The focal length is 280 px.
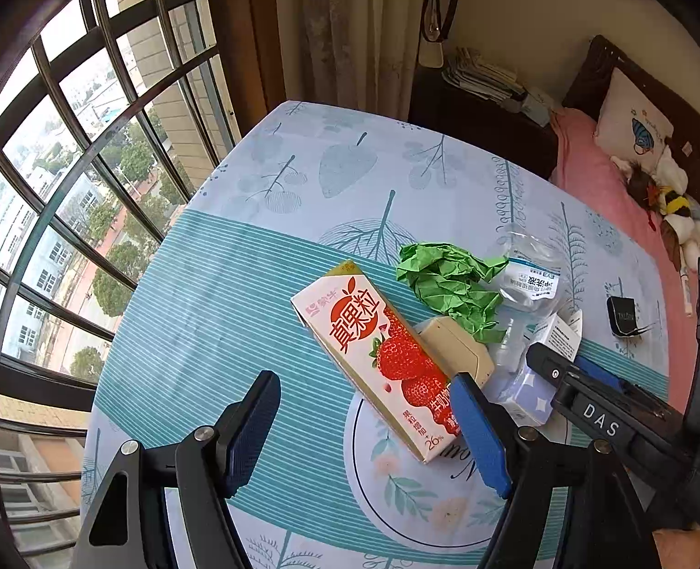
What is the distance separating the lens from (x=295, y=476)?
0.539 ft

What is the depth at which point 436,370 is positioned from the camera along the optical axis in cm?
15.8

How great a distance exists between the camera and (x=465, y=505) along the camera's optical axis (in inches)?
5.94

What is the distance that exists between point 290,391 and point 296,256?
110 mm

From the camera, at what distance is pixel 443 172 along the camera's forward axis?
28.3 centimetres

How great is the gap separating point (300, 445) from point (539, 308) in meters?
0.207

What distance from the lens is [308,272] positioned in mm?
230

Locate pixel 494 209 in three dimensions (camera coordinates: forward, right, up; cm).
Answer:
(26.4, 15.1, 8.2)

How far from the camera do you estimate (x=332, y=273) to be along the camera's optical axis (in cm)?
18.6

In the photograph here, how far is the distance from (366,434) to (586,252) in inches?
12.49

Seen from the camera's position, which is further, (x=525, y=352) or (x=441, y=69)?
(x=441, y=69)

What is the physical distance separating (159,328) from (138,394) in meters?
0.064

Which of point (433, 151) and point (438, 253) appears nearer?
point (438, 253)

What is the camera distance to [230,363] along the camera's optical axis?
198mm

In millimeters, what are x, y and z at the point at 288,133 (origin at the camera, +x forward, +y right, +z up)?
(310, -77, 189)

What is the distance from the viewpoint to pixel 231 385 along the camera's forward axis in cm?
19.1

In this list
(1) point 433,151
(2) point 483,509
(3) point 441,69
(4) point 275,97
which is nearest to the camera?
(2) point 483,509

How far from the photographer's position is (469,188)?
275 millimetres

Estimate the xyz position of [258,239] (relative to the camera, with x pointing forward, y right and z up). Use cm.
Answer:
(24.4, -8.3, 4.2)

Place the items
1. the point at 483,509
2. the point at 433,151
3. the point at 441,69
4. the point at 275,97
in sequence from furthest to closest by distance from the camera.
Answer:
the point at 441,69, the point at 275,97, the point at 433,151, the point at 483,509

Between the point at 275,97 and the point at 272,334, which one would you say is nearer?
the point at 272,334

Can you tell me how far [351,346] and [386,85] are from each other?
81.9 cm

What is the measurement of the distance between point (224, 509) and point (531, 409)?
190 mm
